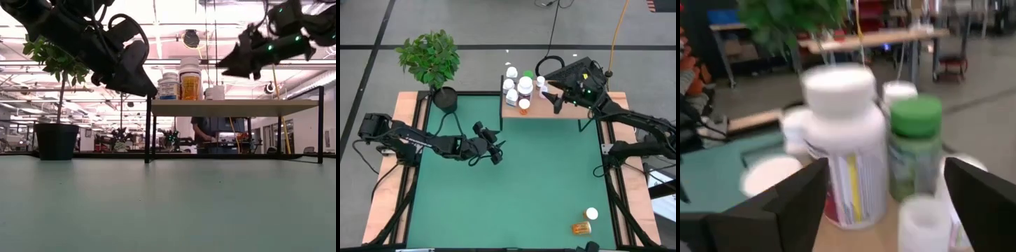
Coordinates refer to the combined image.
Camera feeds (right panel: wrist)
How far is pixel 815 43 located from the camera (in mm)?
2552

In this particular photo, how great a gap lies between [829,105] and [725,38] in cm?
409.4

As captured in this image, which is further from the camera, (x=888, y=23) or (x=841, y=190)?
(x=888, y=23)

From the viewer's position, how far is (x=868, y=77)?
15.3cm

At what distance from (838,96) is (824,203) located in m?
0.071

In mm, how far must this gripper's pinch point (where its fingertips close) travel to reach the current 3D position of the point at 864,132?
49

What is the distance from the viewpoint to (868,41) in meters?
2.455

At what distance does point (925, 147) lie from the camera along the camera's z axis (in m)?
0.180

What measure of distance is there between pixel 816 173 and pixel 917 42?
3252 millimetres

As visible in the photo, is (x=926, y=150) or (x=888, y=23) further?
(x=888, y=23)

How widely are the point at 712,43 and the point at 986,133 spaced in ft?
12.619

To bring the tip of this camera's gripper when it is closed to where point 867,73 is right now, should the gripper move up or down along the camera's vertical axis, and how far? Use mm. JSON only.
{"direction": "up", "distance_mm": 57}

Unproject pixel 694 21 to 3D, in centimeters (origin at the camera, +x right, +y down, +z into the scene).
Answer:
(-214.9, -146.9, 331.2)

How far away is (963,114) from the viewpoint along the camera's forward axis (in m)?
2.240

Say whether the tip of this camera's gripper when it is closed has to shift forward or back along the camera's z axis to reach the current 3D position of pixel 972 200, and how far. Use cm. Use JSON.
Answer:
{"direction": "back", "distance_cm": 2.9}

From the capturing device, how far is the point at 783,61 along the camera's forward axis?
13.316 feet

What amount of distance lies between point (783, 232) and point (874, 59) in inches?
167.59

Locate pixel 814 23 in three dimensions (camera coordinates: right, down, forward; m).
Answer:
(-0.060, -0.184, 0.409)

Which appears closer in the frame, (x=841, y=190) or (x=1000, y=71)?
(x=841, y=190)

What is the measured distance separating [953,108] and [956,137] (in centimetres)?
56.9

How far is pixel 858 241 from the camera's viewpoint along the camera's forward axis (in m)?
0.181

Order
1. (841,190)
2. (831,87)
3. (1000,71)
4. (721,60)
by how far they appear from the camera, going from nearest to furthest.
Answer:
(831,87), (841,190), (1000,71), (721,60)

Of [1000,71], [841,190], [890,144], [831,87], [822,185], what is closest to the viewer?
[822,185]

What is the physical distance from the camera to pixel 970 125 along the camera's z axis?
206.2 cm

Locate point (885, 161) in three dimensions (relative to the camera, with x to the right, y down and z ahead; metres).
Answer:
(0.032, 0.030, 0.186)

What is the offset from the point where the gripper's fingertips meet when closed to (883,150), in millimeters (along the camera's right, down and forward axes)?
(9, 0, 65)

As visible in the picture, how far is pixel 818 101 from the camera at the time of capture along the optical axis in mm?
151
